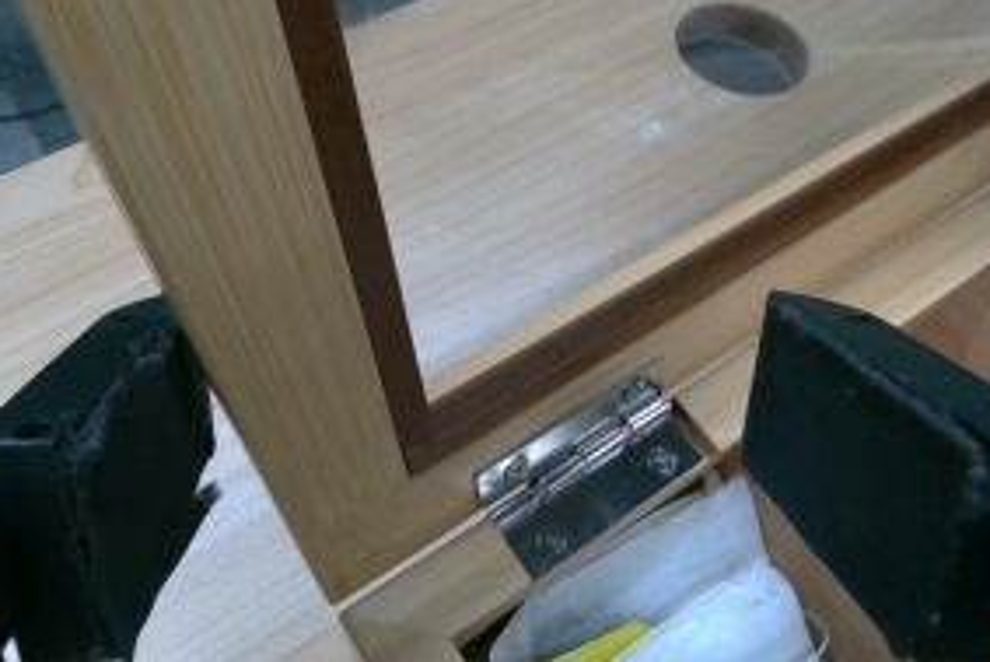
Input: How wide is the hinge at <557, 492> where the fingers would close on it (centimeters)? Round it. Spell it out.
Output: two centimetres
